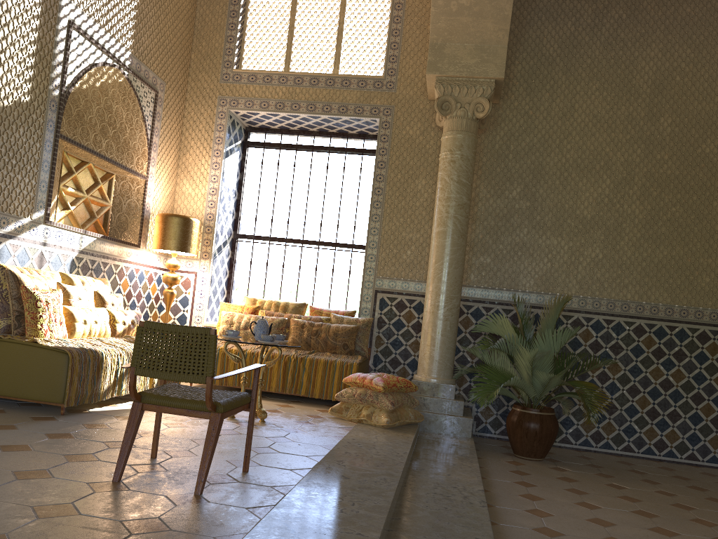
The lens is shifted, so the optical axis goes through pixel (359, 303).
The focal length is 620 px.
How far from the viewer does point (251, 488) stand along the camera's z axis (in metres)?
4.79

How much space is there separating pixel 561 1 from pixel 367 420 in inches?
310

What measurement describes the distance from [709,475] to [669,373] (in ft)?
5.45

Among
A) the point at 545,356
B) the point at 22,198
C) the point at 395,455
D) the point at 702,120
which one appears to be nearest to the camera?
the point at 395,455

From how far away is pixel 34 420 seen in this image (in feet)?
20.9

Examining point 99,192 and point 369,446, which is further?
point 99,192

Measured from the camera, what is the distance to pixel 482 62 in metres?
9.67

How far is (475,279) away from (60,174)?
260 inches

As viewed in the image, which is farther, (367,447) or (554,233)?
(554,233)

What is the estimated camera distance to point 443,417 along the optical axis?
368 inches

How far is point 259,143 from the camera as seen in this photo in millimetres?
12303

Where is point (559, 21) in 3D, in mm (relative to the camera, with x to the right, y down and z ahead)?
(3423, -4832, 10616)

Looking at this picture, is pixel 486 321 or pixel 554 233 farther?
pixel 554 233

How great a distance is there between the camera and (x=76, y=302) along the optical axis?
7912 mm

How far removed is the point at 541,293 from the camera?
10.5 meters

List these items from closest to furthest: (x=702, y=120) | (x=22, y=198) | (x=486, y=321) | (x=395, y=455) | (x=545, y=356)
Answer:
(x=395, y=455) → (x=22, y=198) → (x=545, y=356) → (x=486, y=321) → (x=702, y=120)

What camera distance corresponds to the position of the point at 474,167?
33.0ft

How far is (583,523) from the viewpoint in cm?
612

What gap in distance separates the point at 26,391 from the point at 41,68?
397 centimetres

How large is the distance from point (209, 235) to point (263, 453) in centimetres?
626

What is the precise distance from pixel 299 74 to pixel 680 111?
6.54 m

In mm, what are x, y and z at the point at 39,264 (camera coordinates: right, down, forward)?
(-4114, -506, 7998)

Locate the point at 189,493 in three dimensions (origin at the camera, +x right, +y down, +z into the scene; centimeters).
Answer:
(-123, 137, 452)
